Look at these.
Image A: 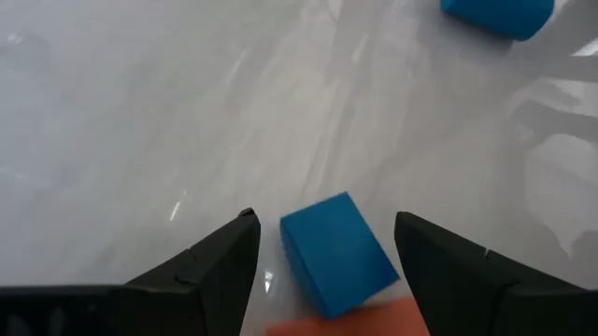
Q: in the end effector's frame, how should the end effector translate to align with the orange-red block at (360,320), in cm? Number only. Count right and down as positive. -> [1.2, 3.8]
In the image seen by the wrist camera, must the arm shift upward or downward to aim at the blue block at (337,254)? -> down
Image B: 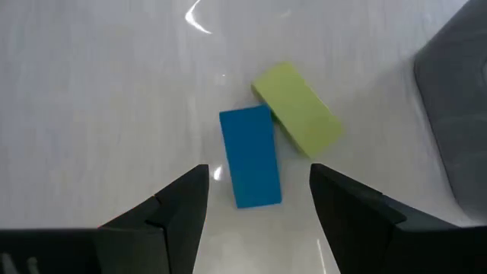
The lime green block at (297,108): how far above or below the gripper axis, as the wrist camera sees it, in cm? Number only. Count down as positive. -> -1.8
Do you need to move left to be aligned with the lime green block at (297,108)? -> No
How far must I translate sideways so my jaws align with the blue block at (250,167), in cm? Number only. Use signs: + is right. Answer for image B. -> -0.6
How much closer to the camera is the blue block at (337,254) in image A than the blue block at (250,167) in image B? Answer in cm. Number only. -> 3.9
